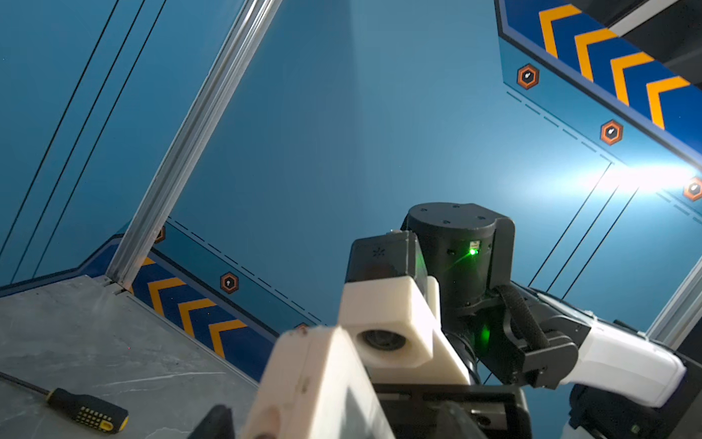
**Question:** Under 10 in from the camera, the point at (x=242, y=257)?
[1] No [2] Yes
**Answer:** [1]

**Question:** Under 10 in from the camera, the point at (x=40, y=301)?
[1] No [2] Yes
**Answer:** [1]

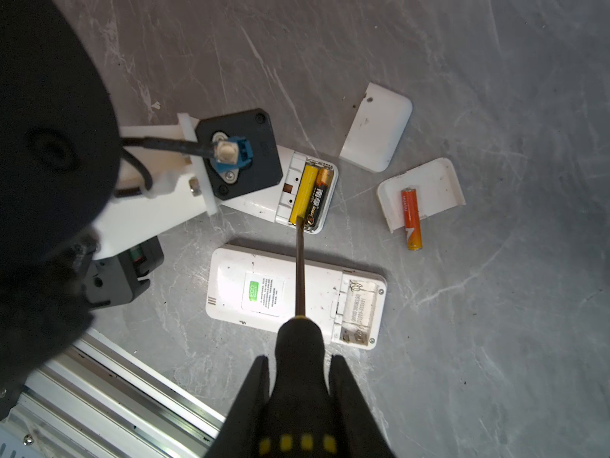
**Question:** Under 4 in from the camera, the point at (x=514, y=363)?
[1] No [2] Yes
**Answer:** [1]

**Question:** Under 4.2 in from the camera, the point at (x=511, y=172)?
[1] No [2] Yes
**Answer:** [1]

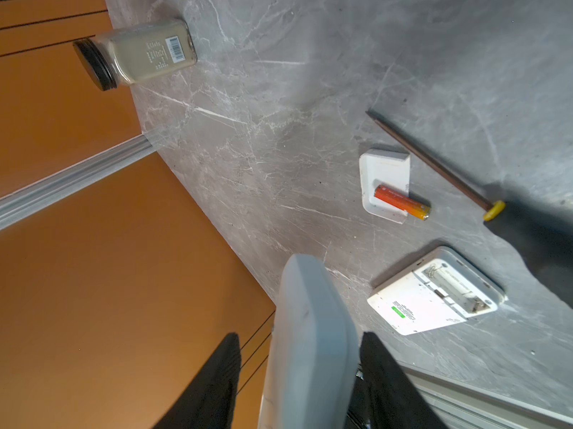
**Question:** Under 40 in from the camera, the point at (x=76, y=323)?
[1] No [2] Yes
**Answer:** [2]

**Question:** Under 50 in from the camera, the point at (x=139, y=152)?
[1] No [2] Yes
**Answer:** [2]

